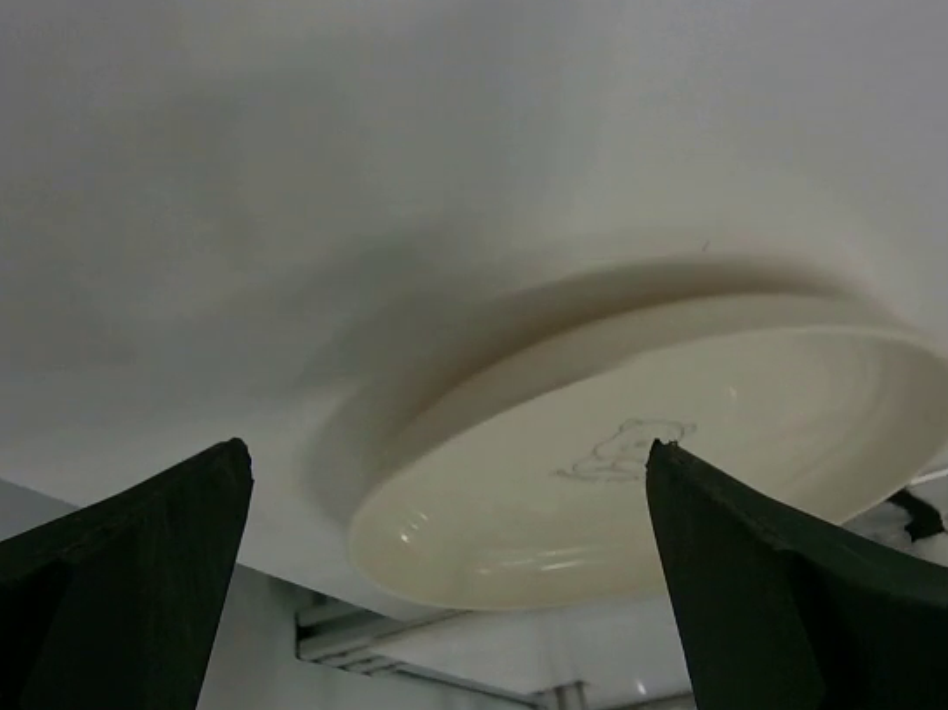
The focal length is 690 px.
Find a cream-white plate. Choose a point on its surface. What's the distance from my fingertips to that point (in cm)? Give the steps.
Where the fingertips would meet: pixel (446, 457), depth ~ 14.9 cm
Cream-white plate: pixel (508, 498), depth ~ 24.9 cm
Ahead = object depth - fingertip depth = 24.9 - 14.9 = 10.0 cm
Right of the fingertips ~ 1.8 cm
Down from the fingertips ~ 2.7 cm
Total distance = sqrt(ahead**2 + right**2 + down**2) = sqrt(10.0**2 + 1.8**2 + 2.7**2) = 10.5 cm
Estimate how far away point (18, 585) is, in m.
0.075
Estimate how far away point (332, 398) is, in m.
0.188
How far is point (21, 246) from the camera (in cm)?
12.9
